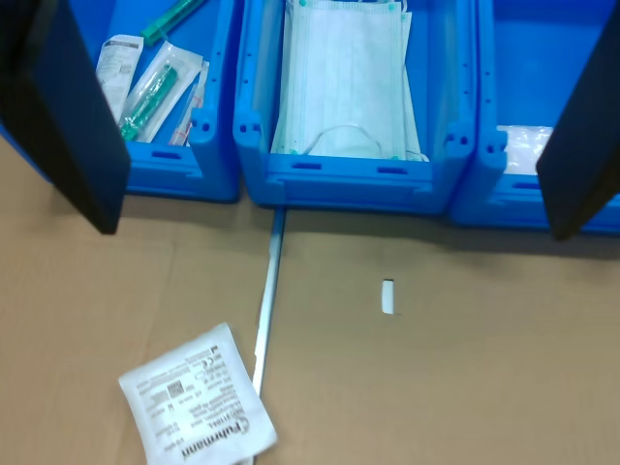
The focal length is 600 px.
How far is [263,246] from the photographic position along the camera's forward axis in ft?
1.484

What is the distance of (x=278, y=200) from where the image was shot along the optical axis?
17.51 inches

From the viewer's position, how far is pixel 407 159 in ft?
1.545

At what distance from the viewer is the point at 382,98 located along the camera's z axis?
0.492 metres

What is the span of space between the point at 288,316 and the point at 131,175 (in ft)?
0.501

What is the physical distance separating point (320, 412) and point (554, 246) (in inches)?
8.47

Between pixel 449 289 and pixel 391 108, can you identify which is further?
pixel 391 108

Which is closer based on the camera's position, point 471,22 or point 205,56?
point 471,22

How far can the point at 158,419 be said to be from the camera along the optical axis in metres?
0.356

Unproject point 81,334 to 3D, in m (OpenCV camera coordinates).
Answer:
(-0.158, 0.071, 0.414)

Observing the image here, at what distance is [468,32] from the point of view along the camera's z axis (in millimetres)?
389

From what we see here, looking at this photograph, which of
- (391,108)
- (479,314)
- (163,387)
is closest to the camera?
(163,387)

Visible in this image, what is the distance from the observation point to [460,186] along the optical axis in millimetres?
405

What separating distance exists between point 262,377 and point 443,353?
0.123m

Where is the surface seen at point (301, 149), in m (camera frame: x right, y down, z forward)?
(-0.008, -0.063, 0.463)

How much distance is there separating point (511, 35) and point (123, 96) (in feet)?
1.110

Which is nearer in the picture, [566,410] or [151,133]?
[566,410]

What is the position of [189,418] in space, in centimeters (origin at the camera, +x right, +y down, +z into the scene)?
(-7.3, 11.0, 35.5)

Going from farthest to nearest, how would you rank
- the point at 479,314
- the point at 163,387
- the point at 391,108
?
the point at 391,108, the point at 479,314, the point at 163,387

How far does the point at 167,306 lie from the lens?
0.425m

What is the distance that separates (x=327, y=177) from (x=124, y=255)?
16.4 cm

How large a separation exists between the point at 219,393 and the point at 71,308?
0.136m

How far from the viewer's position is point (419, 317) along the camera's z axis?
0.420m
